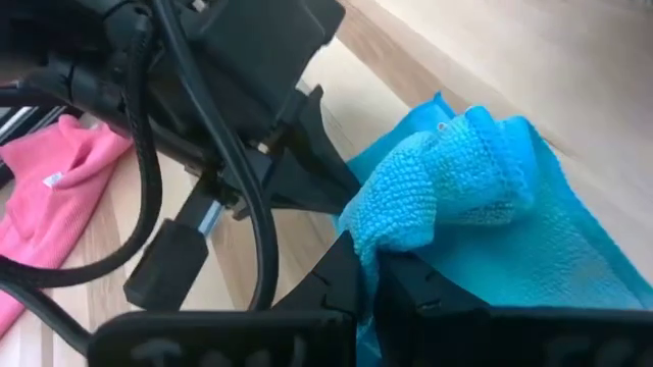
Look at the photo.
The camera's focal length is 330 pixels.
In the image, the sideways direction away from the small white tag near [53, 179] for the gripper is right.
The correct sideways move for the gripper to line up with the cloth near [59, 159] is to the left.
